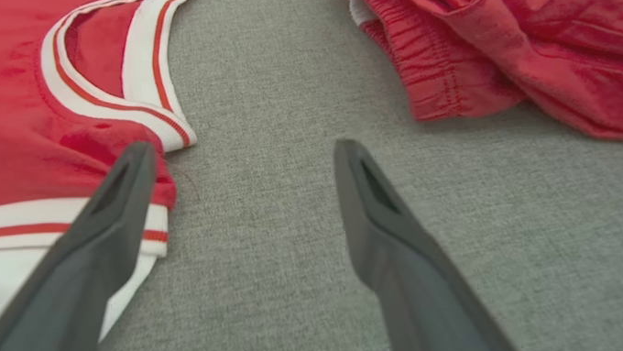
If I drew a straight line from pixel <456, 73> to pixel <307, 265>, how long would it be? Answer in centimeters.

9.2

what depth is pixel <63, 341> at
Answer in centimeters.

6.3

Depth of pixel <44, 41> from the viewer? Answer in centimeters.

21.8

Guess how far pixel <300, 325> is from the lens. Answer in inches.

5.9

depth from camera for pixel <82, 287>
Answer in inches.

2.7

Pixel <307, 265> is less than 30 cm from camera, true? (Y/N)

Y.

